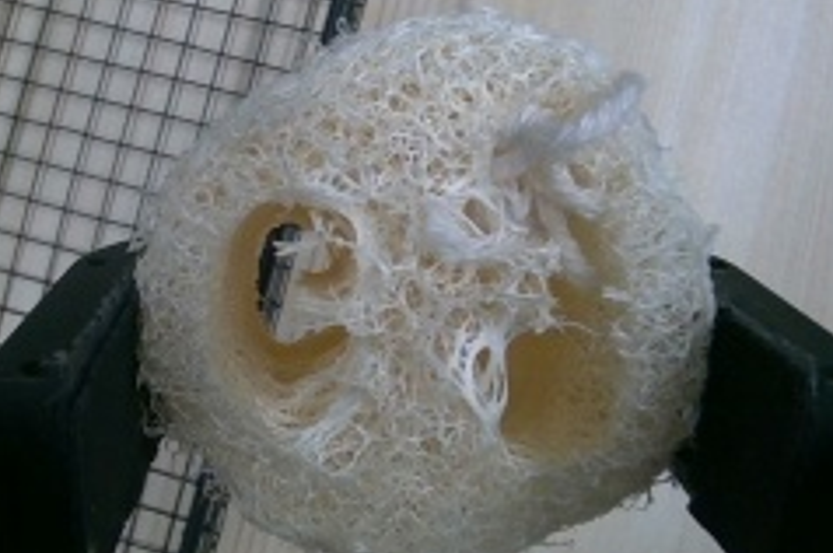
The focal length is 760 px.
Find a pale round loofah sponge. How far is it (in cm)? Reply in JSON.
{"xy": [449, 407], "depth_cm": 7.9}
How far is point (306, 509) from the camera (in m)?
0.081
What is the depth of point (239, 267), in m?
0.083
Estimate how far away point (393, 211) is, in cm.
7.8
